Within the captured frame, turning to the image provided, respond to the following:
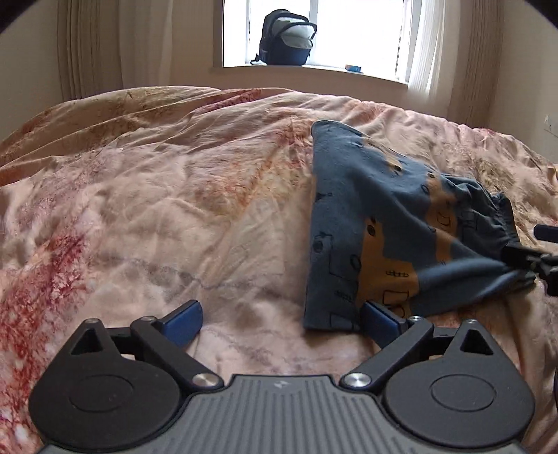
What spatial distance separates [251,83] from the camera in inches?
57.15

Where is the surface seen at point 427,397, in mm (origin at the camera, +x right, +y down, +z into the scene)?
(35, 38, 48)

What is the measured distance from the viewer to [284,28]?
1243 mm

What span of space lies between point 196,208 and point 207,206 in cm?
1.0

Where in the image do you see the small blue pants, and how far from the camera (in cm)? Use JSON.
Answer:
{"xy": [376, 216], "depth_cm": 17.2}

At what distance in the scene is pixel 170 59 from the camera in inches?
51.19

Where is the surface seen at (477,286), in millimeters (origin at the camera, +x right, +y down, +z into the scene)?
(138, 32, 145)

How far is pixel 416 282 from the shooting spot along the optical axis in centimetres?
14.9

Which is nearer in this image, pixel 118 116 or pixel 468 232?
pixel 468 232

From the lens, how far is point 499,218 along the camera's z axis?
18.9 centimetres

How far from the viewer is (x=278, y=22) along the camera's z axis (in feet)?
4.08

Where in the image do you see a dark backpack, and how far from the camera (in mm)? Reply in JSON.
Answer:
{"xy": [285, 38], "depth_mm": 1301}

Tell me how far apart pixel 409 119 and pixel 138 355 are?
554 mm

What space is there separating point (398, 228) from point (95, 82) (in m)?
2.21

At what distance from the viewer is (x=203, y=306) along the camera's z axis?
145 millimetres

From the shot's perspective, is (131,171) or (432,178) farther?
(131,171)

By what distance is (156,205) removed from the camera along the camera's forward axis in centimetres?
21.2

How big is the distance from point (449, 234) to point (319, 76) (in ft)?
5.28

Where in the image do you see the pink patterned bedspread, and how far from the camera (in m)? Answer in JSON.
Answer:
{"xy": [139, 209], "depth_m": 0.206}

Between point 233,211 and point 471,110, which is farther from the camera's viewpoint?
point 471,110
